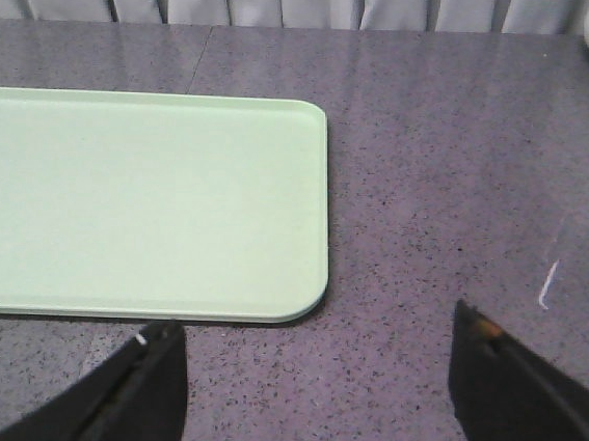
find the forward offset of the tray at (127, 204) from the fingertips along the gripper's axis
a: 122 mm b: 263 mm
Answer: b
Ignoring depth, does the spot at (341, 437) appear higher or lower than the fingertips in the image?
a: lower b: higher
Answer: a
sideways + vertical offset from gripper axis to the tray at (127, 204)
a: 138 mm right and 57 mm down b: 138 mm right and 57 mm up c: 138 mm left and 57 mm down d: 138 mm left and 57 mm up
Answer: c
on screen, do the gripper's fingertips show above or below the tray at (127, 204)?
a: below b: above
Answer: a
